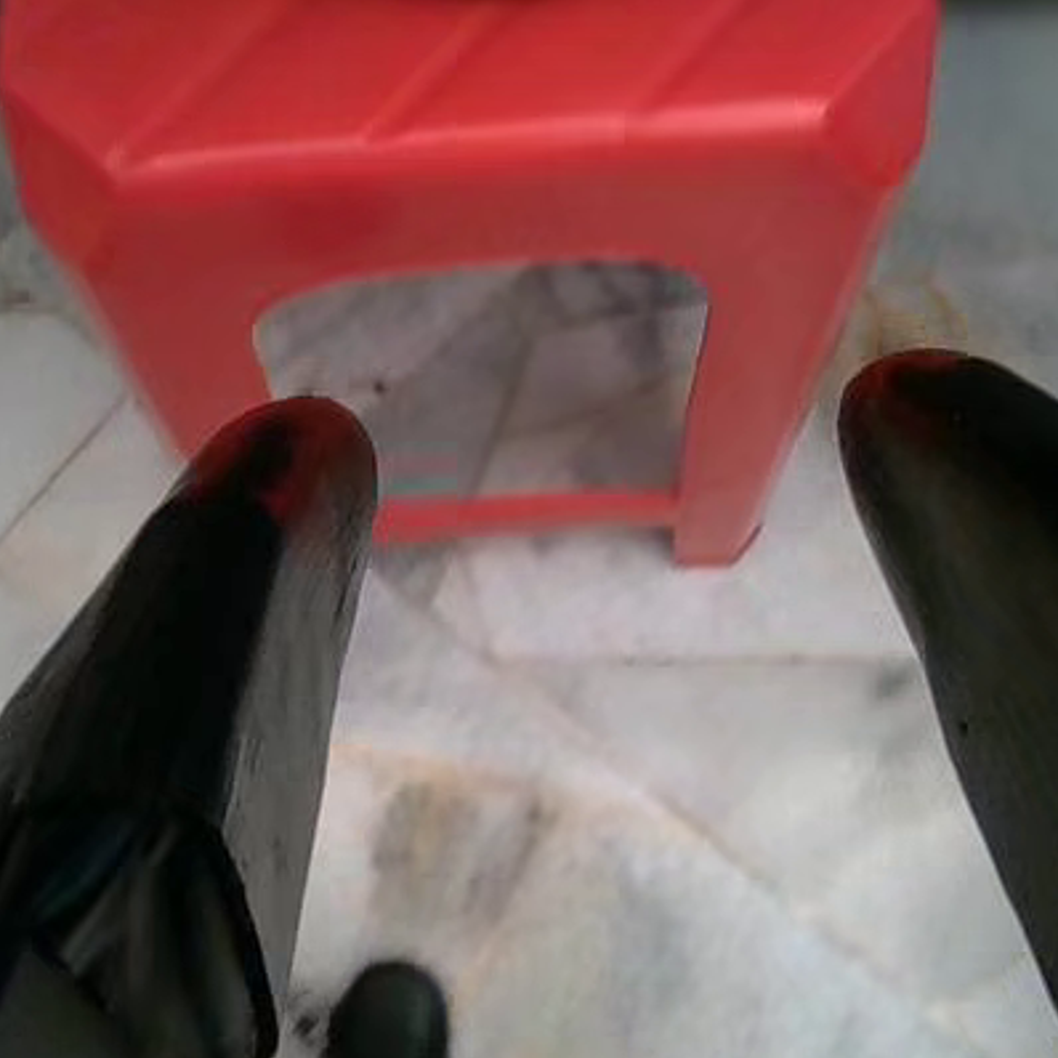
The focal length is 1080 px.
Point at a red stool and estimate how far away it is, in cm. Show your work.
Position in the image: (253, 123)
Edge pixels: (25, 204), (886, 204)
Span in the image = 886 - 25 = 861 px
True span ≈ 24.3 cm
Depth = focal length · true span / span in the image = 1080 · 24.3 / 861 = 30.5 cm
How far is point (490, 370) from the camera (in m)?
0.72
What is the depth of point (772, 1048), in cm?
61.2
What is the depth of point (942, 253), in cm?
74.3
